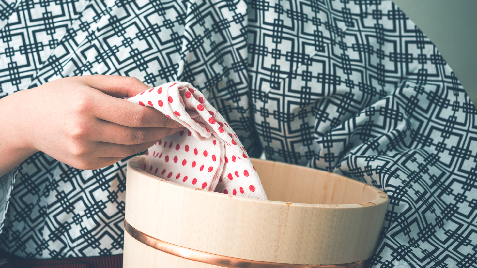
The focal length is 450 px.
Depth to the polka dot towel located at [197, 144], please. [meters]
0.424 m
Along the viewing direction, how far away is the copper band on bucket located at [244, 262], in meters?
0.349 m
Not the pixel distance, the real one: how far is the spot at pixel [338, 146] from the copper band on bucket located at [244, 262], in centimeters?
24.0 cm
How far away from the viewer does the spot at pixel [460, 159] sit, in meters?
0.509 m
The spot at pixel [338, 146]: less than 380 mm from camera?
no
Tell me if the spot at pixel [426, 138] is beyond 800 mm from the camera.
no
